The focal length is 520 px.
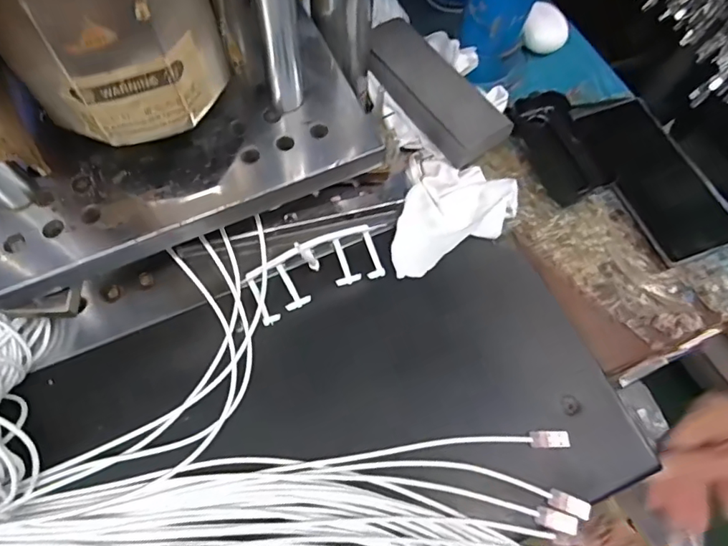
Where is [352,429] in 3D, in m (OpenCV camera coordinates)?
(-0.010, 0.120, 0.399)

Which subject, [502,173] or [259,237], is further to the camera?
[502,173]

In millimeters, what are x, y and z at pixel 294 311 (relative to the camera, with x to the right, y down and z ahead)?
(-60, 32, 428)

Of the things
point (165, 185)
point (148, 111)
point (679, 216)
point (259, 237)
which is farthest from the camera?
point (679, 216)

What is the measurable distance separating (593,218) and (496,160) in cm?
9.8

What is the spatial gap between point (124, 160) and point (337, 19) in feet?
0.648

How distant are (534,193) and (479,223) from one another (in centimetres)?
6.8

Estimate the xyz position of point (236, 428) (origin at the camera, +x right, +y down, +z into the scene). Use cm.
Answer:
(-9.8, 11.8, 38.6)

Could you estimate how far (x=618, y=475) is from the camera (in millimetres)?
395

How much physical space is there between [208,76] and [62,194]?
0.413 ft

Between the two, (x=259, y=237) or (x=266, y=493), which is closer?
(x=266, y=493)

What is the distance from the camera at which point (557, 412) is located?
0.411 metres

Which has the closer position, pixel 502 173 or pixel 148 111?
pixel 148 111

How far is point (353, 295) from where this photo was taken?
43.8cm

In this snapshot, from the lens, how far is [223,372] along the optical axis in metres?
0.401

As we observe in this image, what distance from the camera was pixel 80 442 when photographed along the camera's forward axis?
37.5cm

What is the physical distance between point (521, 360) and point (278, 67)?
0.948ft

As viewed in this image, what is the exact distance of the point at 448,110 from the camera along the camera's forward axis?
450 mm

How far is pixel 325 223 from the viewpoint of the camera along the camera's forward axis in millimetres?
459

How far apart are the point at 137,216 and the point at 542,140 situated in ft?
1.212

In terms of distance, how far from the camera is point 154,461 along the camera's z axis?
373mm

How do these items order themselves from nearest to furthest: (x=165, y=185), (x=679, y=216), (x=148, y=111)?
(x=148, y=111) → (x=165, y=185) → (x=679, y=216)

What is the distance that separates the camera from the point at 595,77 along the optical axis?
533 millimetres
